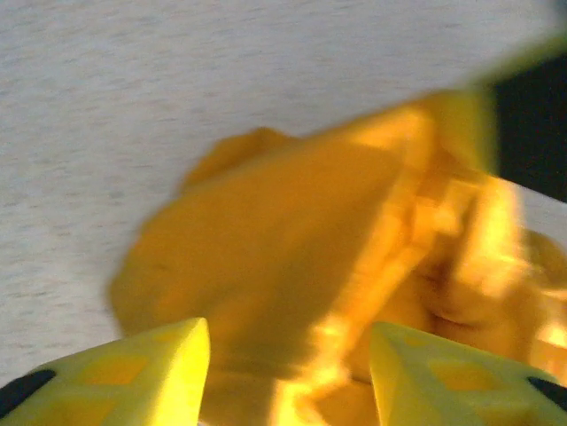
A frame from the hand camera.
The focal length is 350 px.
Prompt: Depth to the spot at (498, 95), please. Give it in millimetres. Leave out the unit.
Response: 119

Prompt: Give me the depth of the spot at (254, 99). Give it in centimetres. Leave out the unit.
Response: 26.9

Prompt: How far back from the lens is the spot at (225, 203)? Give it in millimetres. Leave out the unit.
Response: 176

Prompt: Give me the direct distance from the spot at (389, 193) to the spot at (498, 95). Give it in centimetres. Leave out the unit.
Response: 6.1

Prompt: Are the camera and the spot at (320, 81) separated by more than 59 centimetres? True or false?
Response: false

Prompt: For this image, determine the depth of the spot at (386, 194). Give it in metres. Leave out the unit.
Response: 0.164

